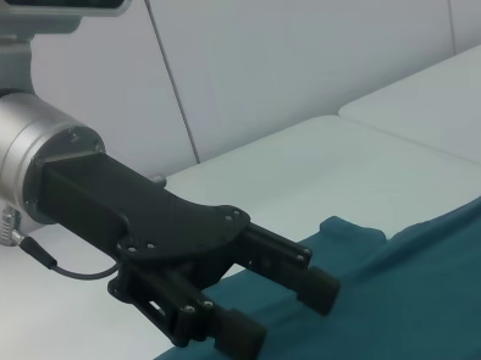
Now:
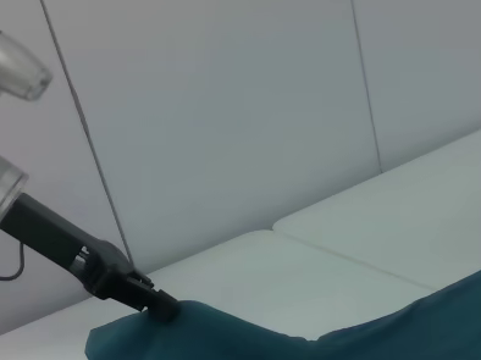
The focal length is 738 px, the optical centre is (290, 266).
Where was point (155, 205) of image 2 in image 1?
[219, 88]
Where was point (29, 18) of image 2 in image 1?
out of view
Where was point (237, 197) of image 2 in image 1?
[303, 80]
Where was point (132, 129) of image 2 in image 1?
[196, 6]
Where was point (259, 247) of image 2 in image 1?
[325, 132]
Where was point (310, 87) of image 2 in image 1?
out of view
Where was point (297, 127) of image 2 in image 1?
[367, 4]
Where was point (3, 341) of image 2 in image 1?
hidden
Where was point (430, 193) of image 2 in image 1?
out of view
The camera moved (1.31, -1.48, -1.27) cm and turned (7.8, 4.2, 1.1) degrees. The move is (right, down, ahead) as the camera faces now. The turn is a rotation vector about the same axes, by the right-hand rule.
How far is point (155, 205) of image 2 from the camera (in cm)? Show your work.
In image 1: (219, 88)
Lens distortion: small
Without the rotation = (219, 88) rotated by (-7.8, -4.2, -1.1) degrees = (164, 192)
Disparity in y = 192 - 205 = -13 px
Pixels from centre = 192 - 266 = -74 px
Depth = (focal length * move down - pixels from centre * move ahead) / disparity = (738 * (-1.48) - (-74) * (-1.27)) / (-13) = (-1092.24 - 93.98) / (-13) = -1186.22 / (-13) = 91.2 cm
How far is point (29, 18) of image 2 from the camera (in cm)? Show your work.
In image 1: out of view, so can't triangulate
Estimated depth: about 78.9 cm
